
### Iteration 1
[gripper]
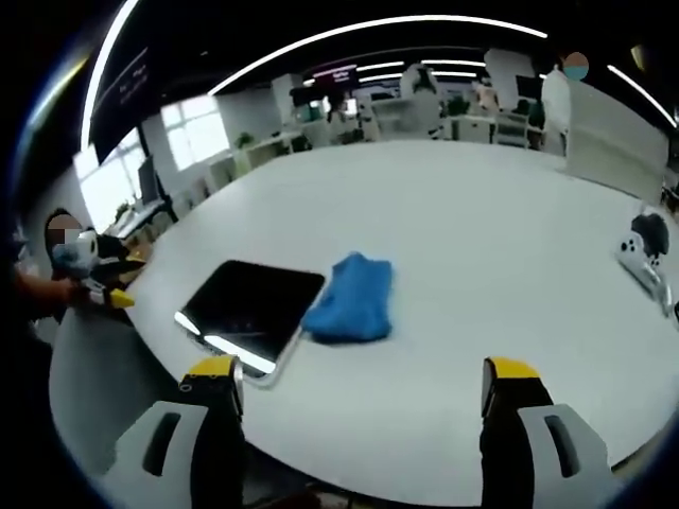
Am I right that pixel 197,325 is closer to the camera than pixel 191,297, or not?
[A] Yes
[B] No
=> [A]
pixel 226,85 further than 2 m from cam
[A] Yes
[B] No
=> [A]

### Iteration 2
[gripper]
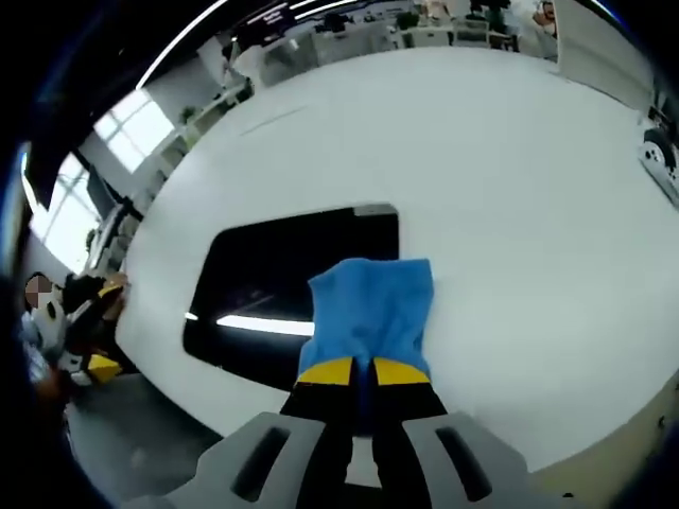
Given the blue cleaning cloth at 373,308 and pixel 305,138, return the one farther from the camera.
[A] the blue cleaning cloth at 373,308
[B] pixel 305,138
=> [B]
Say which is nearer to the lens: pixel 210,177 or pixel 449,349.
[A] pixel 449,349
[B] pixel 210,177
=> [A]
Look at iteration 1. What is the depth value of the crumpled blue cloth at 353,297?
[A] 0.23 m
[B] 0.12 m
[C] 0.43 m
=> [A]
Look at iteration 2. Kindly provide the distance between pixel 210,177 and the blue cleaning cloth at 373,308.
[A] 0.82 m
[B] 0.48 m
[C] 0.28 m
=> [B]
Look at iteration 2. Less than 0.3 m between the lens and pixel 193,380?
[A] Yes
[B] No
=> [A]
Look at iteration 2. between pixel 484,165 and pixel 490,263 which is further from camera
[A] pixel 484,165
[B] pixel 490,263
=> [A]
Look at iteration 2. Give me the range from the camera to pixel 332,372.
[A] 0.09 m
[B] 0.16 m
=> [A]
